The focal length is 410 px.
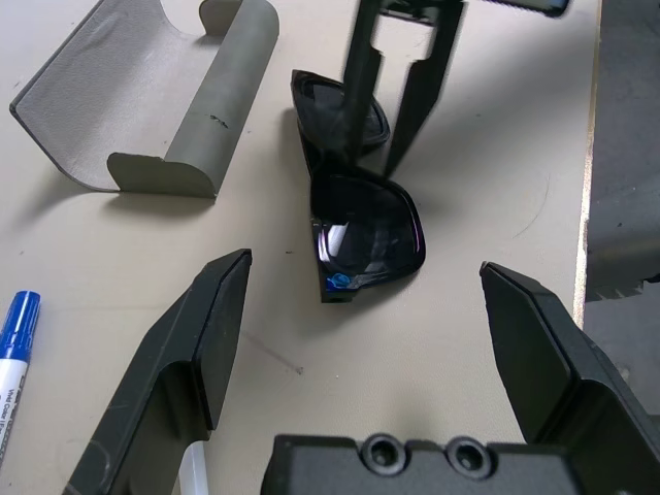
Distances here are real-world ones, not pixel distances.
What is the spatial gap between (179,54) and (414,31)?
0.538 ft

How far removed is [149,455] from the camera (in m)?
0.069

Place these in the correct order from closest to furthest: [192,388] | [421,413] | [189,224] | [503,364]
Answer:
[192,388] → [503,364] → [421,413] → [189,224]

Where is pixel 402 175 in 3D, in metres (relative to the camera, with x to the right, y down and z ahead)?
(0.039, -0.039, 0.213)

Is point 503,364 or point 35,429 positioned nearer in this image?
point 503,364

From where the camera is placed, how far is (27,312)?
0.572 feet

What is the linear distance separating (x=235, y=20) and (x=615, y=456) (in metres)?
0.279

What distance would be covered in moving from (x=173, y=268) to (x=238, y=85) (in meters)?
0.112

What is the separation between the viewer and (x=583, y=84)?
0.239 m

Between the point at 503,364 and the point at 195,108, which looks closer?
the point at 503,364

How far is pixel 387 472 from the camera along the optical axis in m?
0.057

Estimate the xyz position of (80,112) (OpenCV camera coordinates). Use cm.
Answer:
(-13.3, -7.3, 21.5)

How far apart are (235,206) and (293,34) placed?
0.155 m

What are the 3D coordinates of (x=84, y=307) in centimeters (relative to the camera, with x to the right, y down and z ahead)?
(-11.2, 2.7, 18.5)

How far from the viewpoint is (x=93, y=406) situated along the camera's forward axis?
16.2 cm

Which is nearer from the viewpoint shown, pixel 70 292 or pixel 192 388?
pixel 192 388

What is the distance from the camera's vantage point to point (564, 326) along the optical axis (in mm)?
87

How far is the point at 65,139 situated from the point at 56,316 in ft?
0.298

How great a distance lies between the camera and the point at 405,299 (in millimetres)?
177

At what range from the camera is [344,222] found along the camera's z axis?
186 millimetres

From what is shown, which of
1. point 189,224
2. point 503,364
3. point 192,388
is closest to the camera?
point 192,388

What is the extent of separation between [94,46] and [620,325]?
1074 mm

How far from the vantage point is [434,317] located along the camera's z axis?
0.173 m
